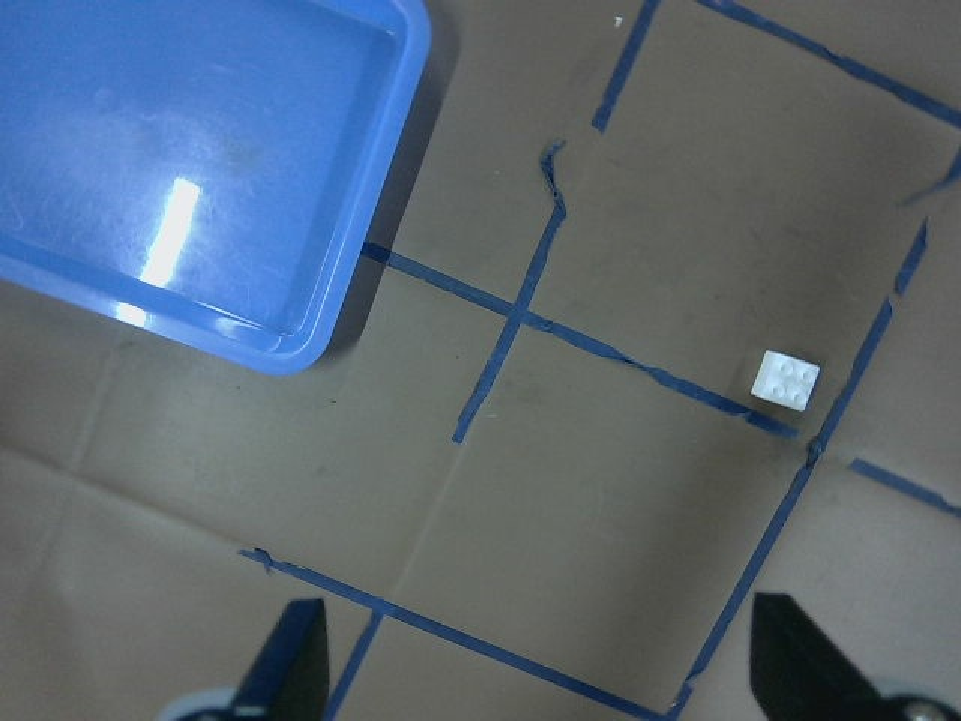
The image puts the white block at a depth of 473 mm.
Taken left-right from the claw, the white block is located 193 mm right.
